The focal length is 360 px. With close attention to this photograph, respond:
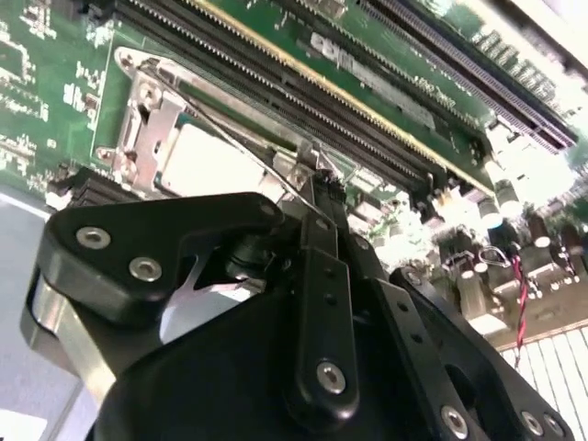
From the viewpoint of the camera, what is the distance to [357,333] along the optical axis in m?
0.089

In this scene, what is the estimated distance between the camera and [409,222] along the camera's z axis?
17.6 cm

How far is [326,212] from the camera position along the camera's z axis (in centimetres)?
13.5

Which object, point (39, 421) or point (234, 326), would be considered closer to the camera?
point (234, 326)

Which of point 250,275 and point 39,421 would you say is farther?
point 39,421

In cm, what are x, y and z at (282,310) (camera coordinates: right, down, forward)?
(-0.2, 2.1, 8.3)

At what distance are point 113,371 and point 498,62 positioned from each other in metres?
0.135

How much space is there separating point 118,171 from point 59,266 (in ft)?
0.393

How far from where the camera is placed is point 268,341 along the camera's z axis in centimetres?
7.4

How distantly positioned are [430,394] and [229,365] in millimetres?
38

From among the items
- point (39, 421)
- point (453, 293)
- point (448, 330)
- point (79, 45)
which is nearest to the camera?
point (448, 330)

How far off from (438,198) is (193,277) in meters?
0.099

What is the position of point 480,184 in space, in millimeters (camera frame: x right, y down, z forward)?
(58, -11, 112)

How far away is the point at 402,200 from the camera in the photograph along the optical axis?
167 mm

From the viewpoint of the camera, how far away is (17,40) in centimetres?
13.9

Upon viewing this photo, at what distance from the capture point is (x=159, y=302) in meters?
0.069

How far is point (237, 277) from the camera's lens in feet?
0.352

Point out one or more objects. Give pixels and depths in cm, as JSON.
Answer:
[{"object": "thin locking lever", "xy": [226, 130], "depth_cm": 14.7}]
